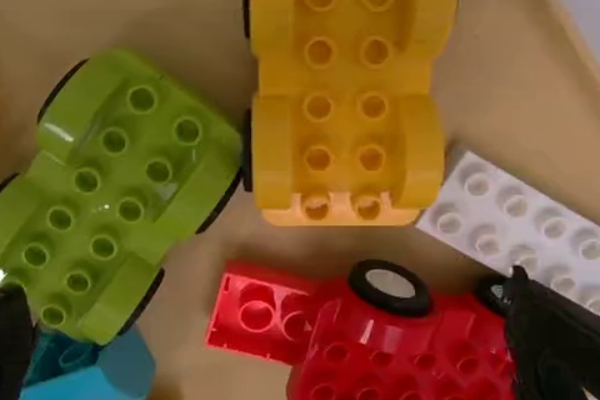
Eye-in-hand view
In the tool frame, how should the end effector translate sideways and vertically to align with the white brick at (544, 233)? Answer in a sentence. Aligning the claw with the white brick at (544, 233) in the tool frame takes 9.5 centimeters right and 3.3 centimeters down.
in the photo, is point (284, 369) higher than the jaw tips No.
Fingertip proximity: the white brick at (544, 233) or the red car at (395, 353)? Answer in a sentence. It would be the red car.
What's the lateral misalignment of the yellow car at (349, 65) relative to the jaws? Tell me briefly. Close to 2.3 centimeters right.
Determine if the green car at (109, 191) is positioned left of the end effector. Yes
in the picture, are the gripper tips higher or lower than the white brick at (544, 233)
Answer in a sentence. In the picture, the gripper tips appear lower than the white brick at (544, 233).
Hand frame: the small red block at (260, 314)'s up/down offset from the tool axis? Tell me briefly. About 6.5 centimeters down.
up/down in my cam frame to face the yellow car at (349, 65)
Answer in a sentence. Move the hand up.
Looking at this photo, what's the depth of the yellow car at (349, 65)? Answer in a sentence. The camera is 14.2 centimeters from the yellow car at (349, 65).
